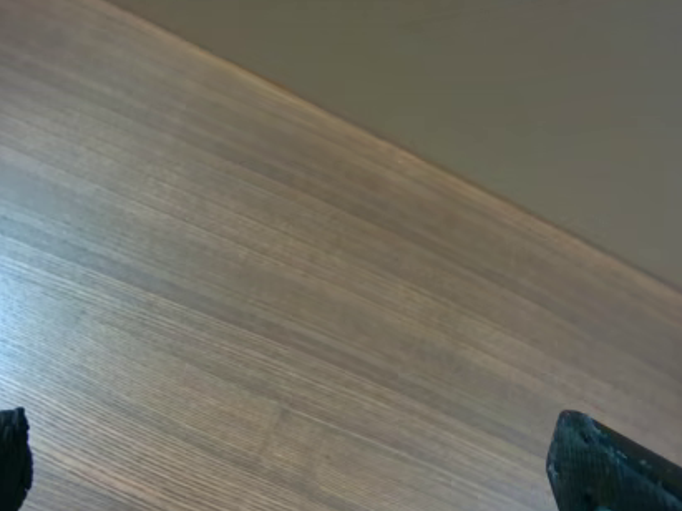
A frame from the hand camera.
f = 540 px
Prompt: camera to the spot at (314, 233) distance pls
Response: 48.1 cm.

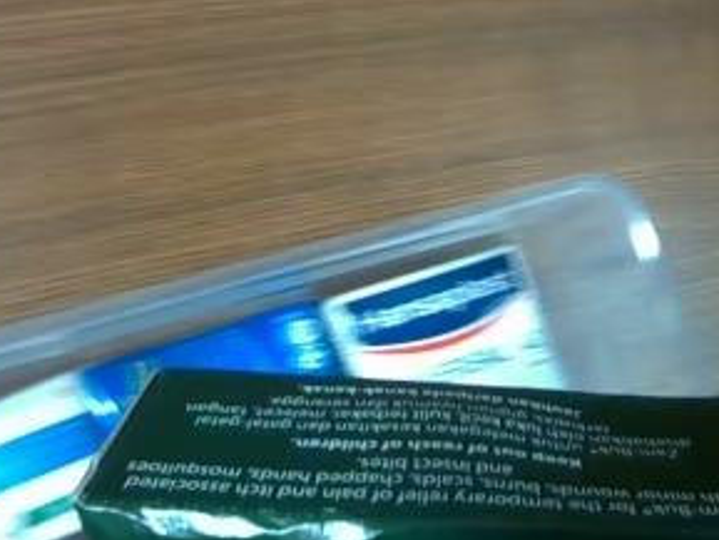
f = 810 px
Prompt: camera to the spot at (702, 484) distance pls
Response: 6.5 cm.

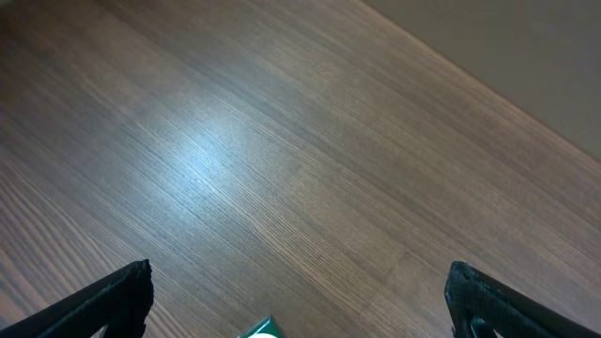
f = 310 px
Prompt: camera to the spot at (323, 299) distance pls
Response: 34.4 cm.

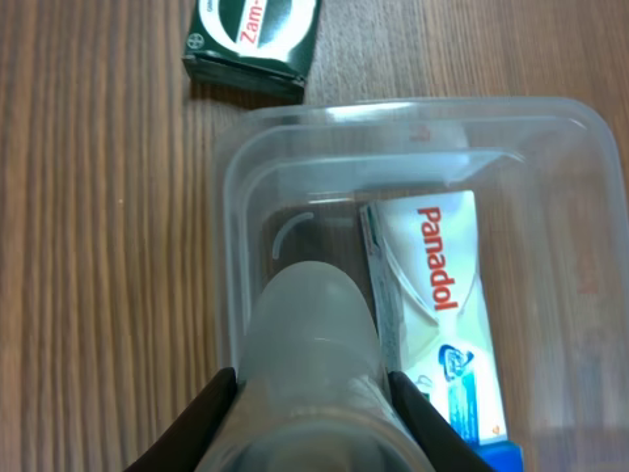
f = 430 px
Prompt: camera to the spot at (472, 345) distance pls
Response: 19.3 cm.

